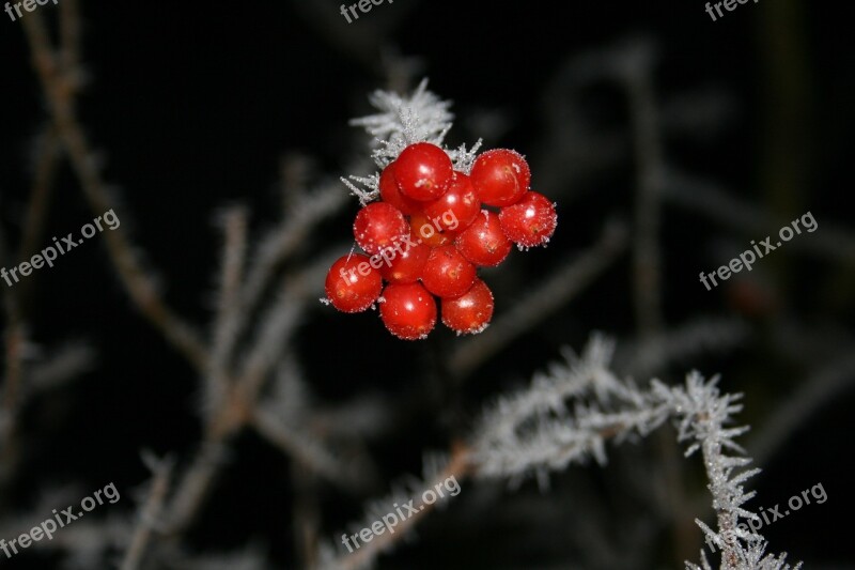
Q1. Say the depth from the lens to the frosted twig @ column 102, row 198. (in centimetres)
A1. About 25.1 centimetres.

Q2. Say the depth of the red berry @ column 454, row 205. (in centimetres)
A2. About 17.9 centimetres.

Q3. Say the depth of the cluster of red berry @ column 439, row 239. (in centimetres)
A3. About 18.5 centimetres.

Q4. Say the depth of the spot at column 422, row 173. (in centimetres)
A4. About 17.0 centimetres.

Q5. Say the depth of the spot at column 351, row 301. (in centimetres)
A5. About 18.0 centimetres.

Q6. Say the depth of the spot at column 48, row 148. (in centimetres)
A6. About 25.1 centimetres.

